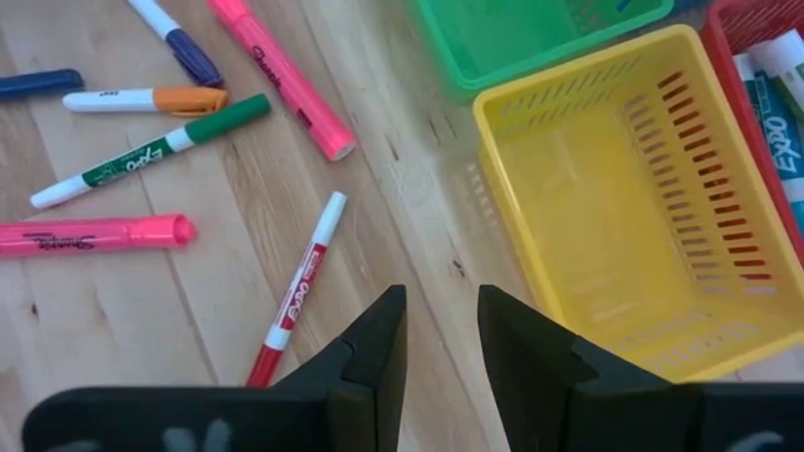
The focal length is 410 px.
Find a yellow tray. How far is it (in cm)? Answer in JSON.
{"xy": [662, 269], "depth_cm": 23.4}
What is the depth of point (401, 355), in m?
0.086
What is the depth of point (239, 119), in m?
0.226
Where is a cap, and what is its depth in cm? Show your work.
Position in the image: (249, 108)
Edge pixels: (189, 135), (268, 102)
Size in the image = sqrt((268 - 189)^2 + (135 - 102)^2) = 86 px
True size: about 4.6 cm
Distance = focal length * true size / size in the image = 410 * 4.6 / 86 = 21.9 cm
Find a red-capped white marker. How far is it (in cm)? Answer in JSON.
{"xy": [278, 338], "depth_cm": 21.4}
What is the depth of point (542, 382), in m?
0.068
